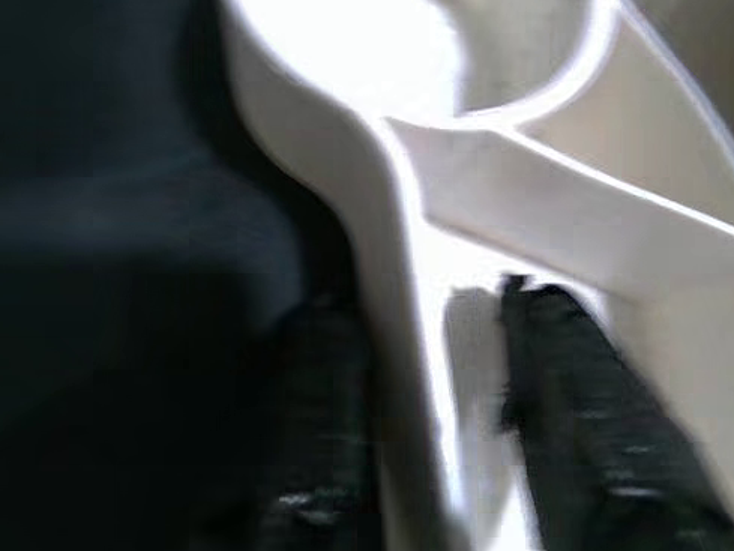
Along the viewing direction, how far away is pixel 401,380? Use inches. 3.4 inches
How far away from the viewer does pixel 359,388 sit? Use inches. 2.9 inches
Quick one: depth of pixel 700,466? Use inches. 2.6 inches
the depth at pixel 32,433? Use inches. 3.3 inches
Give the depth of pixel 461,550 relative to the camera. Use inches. 3.1 inches
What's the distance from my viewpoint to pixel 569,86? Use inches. 3.7 inches
